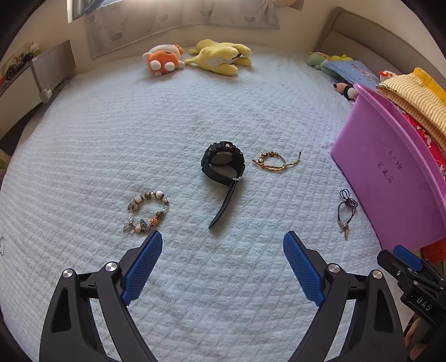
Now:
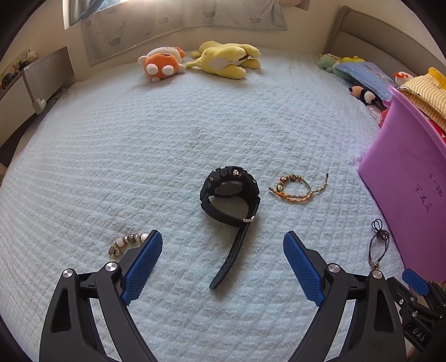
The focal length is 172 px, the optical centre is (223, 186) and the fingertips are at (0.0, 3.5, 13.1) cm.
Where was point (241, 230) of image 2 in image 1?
[231, 188]
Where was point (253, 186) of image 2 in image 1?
[240, 157]
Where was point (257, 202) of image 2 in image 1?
[243, 168]
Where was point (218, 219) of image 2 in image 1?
[214, 179]
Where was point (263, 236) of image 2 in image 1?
[247, 193]
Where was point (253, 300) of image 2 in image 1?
[241, 239]
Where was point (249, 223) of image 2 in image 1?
[237, 182]
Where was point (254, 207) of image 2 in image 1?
[241, 171]
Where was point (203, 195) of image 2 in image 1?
[204, 161]
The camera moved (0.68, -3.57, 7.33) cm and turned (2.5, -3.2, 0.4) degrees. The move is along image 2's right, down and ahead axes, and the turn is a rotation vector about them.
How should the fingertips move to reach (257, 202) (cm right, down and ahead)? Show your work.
Same point in image 1: (243, 168)
Lens distortion: small
Without the rotation = (243, 168) rotated by (-2.5, 3.2, -0.4) degrees = (253, 175)
Parallax in y = 175 − 202 = -27 px
Pixels from centre = 175 − 186 = -11 px
Depth = (focal length × move down − pixels from centre × move ahead) / parallax = (172 × (-3.57) − (-11) × 7.33) / (-27) = (-614.04 − (-80.63)) / (-27) = -533.41 / (-27) = 19.8 cm
Right of the camera = (x − centre x) × depth / focal length = (257 − 223) × 19.8 / 172 = 3.9 cm
Down from the camera = (y − centre y) × depth / focal length = (202 − 186) × 19.8 / 172 = 1.8 cm
From the fingertips = (right, down, depth) − fingertips = (3.9, 1.8, 19.8) − (0.0, 3.5, 13.1) = (3.9, -1.7, 6.7) cm
Is that point where the fingertips would close? no
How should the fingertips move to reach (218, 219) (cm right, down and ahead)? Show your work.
Same point in image 1: (214, 179)
Lens distortion: small
Without the rotation = (214, 179) rotated by (-2.5, 3.2, -0.4) degrees = (224, 187)
Parallax in y = 187 − 219 = -32 px
Pixels from centre = 187 − 186 = 1 px
Depth = (focal length × move down − pixels from centre × move ahead) / parallax = (172 × (-3.57) − 1 × 7.33) / (-32) = (-614.04 − 7.33) / (-32) = -621.37 / (-32) = 19.4 cm
Right of the camera = (x − centre x) × depth / focal length = (218 − 223) × 19.4 / 172 = -0.6 cm
Down from the camera = (y − centre y) × depth / focal length = (219 − 186) × 19.4 / 172 = 3.7 cm
From the fingertips = (right, down, depth) − fingertips = (-0.6, 3.7, 19.4) − (0.0, 3.5, 13.1) = (-0.6, 0.2, 6.3) cm
Is that point where the fingertips would close? no
